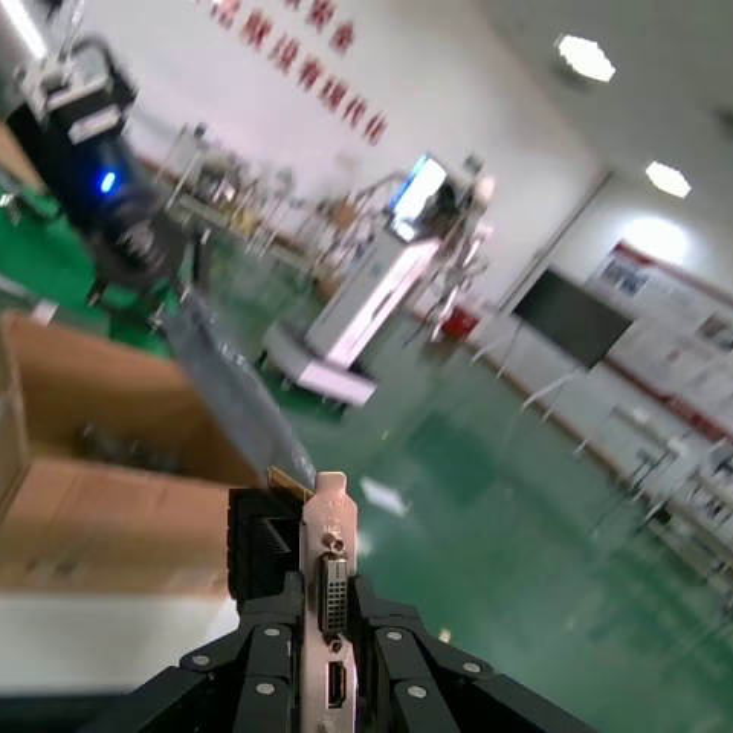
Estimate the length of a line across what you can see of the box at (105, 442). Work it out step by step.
Physical size ≈ 28.9 cm
Edges: (101, 591), (109, 343)
Apparent size = √((109 - 101)² + (591 - 343)²) = 248 px
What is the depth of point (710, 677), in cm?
362.1
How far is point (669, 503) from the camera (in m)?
5.988
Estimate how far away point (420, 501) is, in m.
3.313
